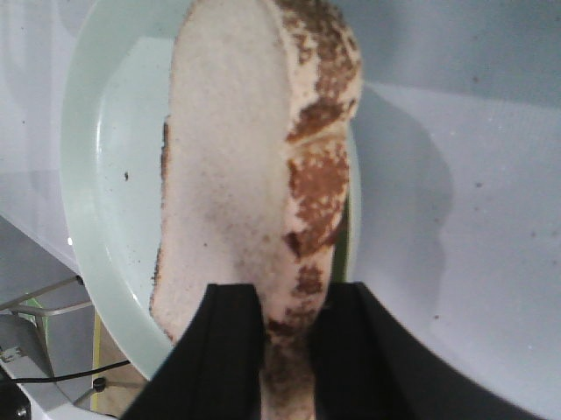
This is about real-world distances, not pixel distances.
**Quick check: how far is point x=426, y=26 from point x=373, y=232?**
The Euclidean distance from point x=426, y=26 to point x=373, y=232 measures 6.6 centimetres.

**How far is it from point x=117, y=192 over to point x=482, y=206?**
From point x=117, y=192 to point x=482, y=206 it is 18.6 centimetres.

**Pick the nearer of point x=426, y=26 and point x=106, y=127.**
Measured from the camera, the closer of point x=426, y=26 and point x=106, y=127 is point x=426, y=26.

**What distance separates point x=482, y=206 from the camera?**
By my estimate, point x=482, y=206 is 12.6 centimetres from the camera.

